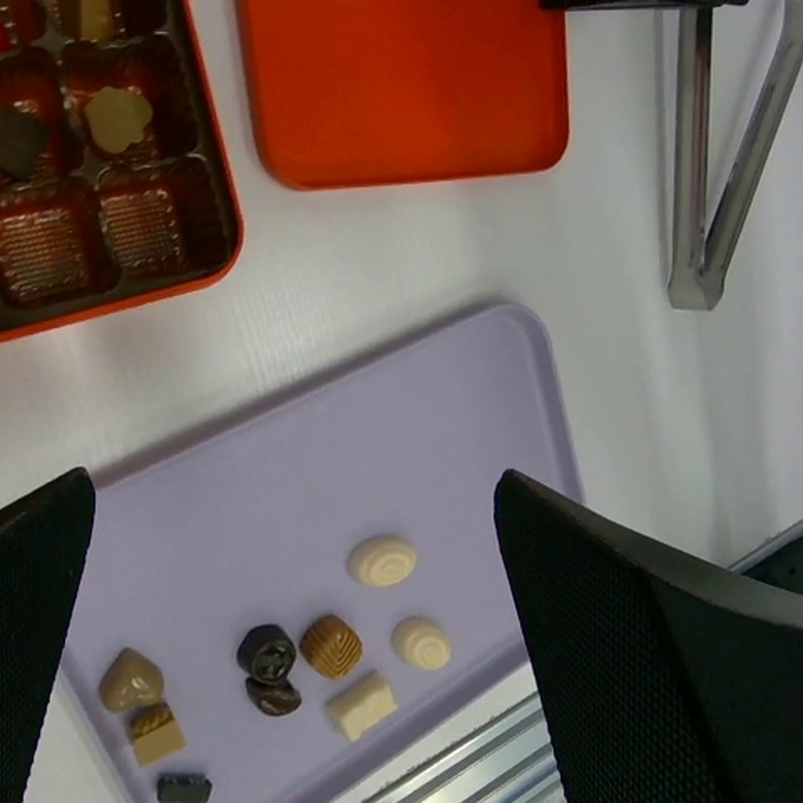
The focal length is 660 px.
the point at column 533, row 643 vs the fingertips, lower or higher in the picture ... lower
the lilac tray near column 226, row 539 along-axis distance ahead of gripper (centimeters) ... 7.5
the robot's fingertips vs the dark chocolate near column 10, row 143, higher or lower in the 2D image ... lower
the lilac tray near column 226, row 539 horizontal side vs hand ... left
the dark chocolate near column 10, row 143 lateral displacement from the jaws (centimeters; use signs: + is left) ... +10.6
